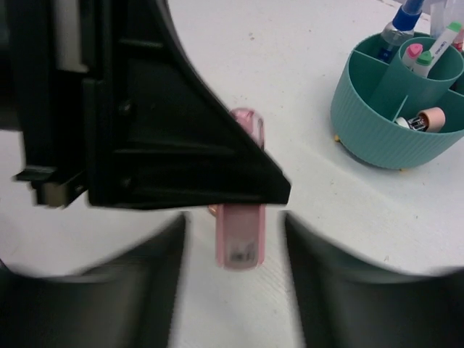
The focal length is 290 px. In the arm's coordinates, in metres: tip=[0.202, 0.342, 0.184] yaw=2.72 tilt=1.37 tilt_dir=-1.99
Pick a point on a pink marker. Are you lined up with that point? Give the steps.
Pink marker: pixel (415, 50)
Spot straight below the gripper: (235, 212)
Gap right in the picture ≈ 0.161 m
Gap up in the picture ≈ 0.166 m
Picture right, in the arm's axes = (cos(yaw), sin(yaw)) = (cos(2.72), sin(2.72)) = (-0.912, 0.409)
Picture up, in the arm's axes = (-sin(yaw), cos(yaw)) = (-0.409, -0.912)
Move = gap right · picture right + gap up · picture up = 0.161 · (-0.912, 0.409) + 0.166 · (-0.409, -0.912) = (-0.215, -0.086) m
Target = tip + move = (0.202, 0.342) + (-0.215, -0.086) = (-0.013, 0.256) m
Length of the move = √((-0.215)² + (-0.086)²) = 0.232 m
Lined up (within 0.02 m)? 0.232 ≥ 0.02, so no
